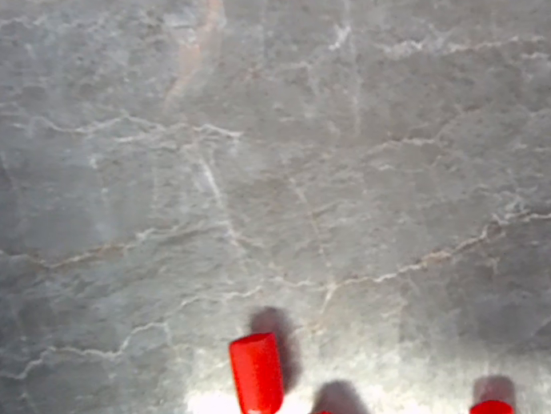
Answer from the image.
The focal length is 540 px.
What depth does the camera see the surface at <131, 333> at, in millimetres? Maybe 151 mm.
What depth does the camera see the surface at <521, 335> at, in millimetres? Maybe 110 mm.
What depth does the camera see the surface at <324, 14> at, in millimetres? Maybe 117 mm.
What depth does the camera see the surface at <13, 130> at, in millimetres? Maybe 154 mm.
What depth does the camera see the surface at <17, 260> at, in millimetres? Maybe 160 mm.
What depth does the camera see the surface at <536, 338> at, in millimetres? Maybe 109 mm.
